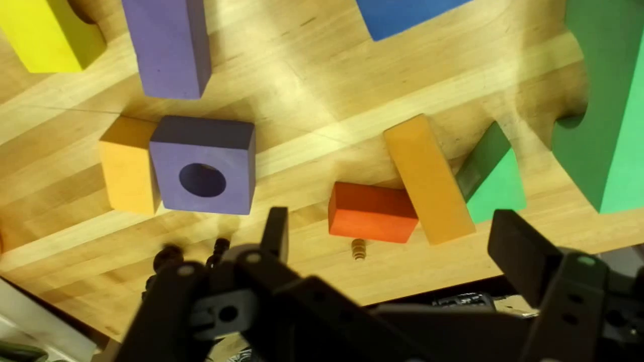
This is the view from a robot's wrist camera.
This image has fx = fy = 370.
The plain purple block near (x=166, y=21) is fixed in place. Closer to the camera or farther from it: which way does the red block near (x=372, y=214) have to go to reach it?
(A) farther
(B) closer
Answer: B
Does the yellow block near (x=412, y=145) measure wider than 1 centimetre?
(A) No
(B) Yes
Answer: B
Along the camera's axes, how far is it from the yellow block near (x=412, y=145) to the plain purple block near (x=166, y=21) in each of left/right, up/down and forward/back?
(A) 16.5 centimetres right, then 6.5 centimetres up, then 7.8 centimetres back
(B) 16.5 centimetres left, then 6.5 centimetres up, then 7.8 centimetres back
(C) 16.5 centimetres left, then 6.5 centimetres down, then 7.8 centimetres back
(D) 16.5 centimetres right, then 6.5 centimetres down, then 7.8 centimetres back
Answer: B
